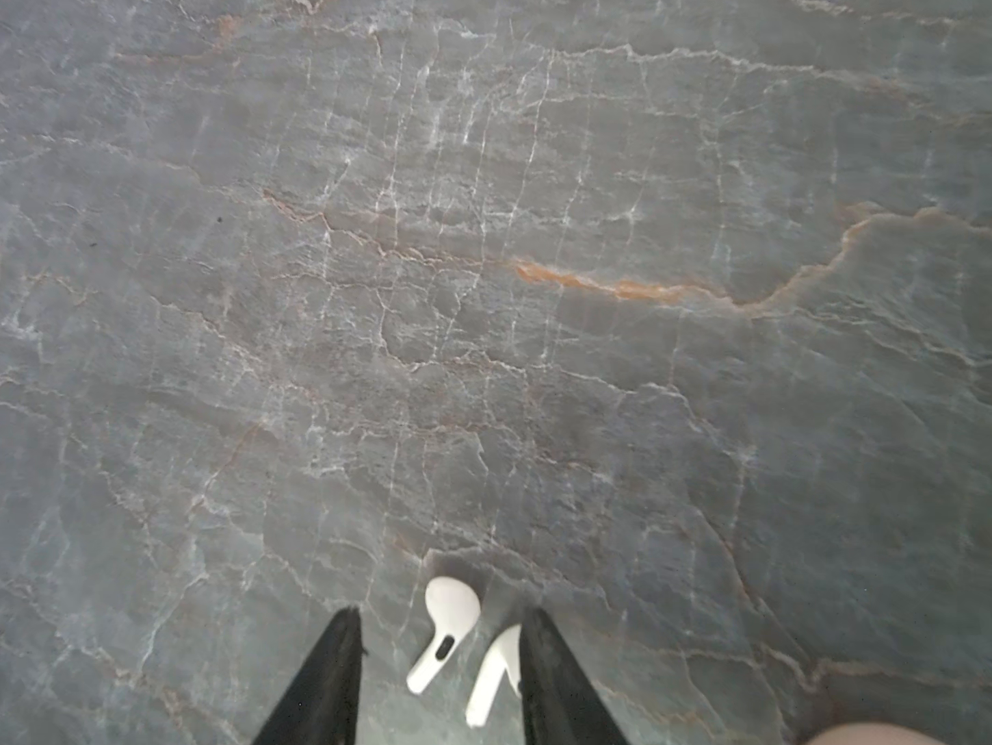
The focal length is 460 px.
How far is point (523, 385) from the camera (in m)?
0.15
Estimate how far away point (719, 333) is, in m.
0.14
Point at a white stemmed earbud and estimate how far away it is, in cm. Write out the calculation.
Position in the image: (502, 654)
Edges: (484, 724), (519, 625)
Size in pixels = √((519 − 484)² + (724 − 625)²) = 105 px
True size ≈ 2.9 cm
Distance from the camera = focal length × true size ÷ size in pixels = 460 × 2.9 ÷ 105 = 12.7 cm
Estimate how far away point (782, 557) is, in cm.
12.6
